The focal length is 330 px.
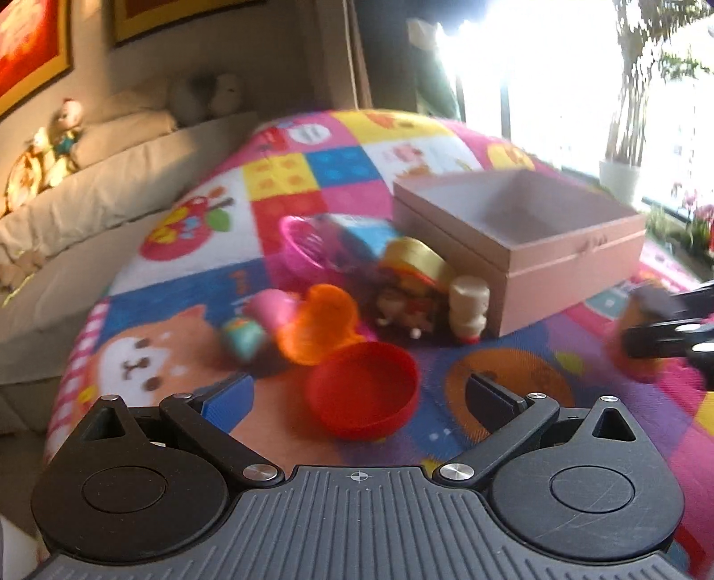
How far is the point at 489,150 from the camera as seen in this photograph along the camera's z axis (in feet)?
1.865

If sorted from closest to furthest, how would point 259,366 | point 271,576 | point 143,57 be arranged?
1. point 271,576
2. point 259,366
3. point 143,57

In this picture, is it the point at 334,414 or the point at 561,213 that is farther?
the point at 561,213

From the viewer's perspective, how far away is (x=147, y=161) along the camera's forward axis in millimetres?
973

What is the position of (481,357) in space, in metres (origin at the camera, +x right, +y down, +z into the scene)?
(0.083, 0.042, 0.211)

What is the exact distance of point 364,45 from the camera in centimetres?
86.5

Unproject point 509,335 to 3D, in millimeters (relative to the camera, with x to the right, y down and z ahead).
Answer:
(111, 29, 225)

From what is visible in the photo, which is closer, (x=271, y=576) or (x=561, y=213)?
(x=271, y=576)

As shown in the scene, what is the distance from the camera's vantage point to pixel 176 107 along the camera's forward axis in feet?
3.207

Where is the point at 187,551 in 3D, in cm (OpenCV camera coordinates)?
(-2.7, 4.1, 3.6)

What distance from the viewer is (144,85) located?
945 millimetres

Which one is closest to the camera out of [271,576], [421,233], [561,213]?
[271,576]

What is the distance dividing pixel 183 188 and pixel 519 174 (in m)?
1.102

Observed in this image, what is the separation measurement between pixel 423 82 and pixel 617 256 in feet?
4.826

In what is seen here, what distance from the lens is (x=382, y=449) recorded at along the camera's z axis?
16.3 cm

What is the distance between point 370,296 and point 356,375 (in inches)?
3.36

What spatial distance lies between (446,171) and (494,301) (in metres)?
0.370

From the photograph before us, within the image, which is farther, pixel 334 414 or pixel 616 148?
pixel 616 148

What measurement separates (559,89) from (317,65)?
2043 mm

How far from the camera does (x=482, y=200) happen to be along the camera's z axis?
1.261 feet

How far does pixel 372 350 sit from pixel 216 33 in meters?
1.484

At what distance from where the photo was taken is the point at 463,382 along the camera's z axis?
0.641ft

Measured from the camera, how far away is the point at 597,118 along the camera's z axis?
5.209 feet
